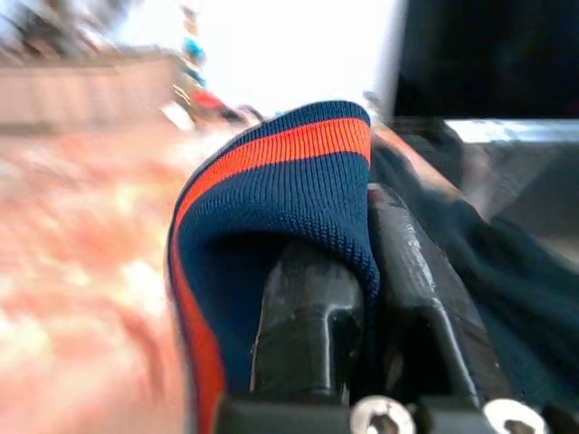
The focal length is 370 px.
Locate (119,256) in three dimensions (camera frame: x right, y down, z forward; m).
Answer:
(-0.176, 0.046, 0.374)

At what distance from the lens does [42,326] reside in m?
0.28

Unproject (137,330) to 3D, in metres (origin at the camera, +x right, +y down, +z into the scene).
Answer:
(-0.118, 0.092, 0.280)

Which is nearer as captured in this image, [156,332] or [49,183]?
[156,332]

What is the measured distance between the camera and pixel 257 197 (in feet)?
0.22

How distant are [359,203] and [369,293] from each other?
0.02 meters

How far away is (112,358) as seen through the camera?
0.26 metres

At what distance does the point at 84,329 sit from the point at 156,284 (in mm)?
68

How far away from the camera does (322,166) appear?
0.07 metres

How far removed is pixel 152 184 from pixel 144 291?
10.82 inches

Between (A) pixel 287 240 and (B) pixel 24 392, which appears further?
(B) pixel 24 392

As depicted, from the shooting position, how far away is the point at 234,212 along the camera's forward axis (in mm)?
67

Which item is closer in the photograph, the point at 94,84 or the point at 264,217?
the point at 264,217

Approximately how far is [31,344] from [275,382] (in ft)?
0.92

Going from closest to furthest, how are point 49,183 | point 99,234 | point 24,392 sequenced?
point 24,392 → point 99,234 → point 49,183

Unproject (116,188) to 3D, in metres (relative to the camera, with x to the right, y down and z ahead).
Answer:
(-0.261, -0.034, 0.544)

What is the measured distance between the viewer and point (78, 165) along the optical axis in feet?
2.11

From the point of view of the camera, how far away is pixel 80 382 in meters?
0.24

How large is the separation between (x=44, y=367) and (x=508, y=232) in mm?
408

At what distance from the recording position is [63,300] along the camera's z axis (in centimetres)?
30.8

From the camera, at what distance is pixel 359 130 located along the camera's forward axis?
0.09 meters

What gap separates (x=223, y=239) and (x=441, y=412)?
0.05 m

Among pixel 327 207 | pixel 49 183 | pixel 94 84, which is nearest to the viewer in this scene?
pixel 327 207
